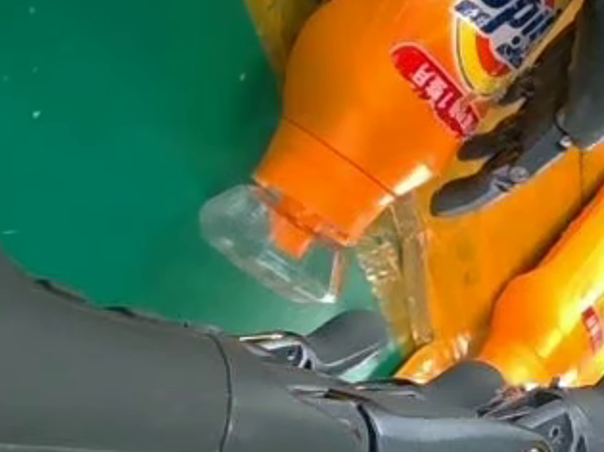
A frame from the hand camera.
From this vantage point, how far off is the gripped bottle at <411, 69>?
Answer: around 0.287 m
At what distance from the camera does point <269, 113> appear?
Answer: around 0.334 m
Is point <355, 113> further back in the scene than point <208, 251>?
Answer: no
